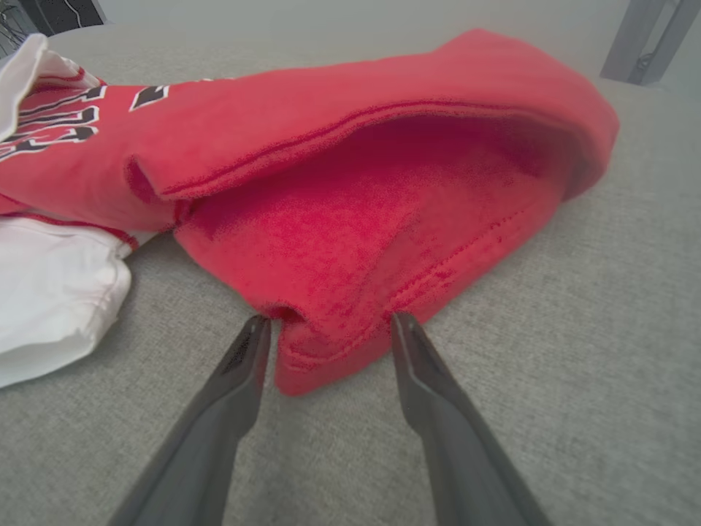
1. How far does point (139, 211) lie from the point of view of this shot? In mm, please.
104 mm.
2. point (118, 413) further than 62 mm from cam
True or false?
True.
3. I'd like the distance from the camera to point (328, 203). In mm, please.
102 mm.
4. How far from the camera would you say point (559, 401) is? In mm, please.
104 mm.
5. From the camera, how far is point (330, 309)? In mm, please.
94 mm.
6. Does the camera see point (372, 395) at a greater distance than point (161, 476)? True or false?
True.
